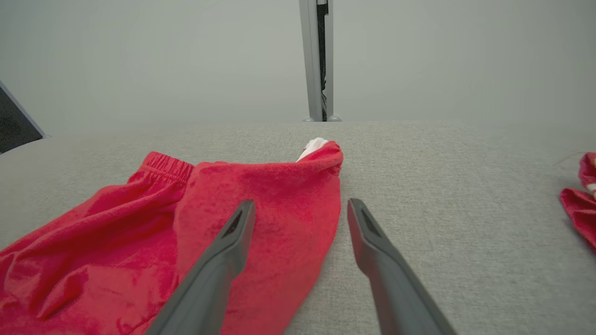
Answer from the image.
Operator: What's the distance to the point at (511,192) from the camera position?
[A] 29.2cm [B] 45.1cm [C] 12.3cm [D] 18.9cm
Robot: [D]
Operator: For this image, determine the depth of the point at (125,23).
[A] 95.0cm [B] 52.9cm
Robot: [B]
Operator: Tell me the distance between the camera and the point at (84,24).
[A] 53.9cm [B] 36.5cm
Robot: [A]
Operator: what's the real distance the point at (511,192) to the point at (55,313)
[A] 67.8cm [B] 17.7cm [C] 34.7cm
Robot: [C]
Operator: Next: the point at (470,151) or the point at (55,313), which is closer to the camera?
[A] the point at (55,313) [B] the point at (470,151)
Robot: [A]
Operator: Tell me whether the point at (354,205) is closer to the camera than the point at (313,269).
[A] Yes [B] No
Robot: [A]
